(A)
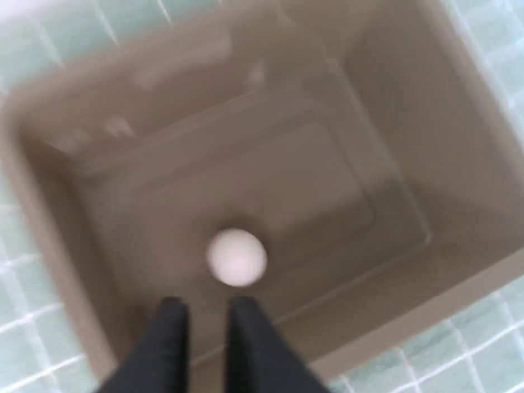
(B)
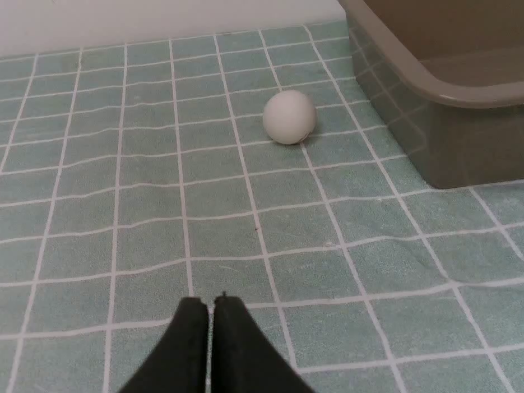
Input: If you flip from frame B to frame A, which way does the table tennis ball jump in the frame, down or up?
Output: Down.
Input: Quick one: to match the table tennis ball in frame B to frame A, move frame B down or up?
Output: Down.
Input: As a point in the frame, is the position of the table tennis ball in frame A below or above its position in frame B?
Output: Below.
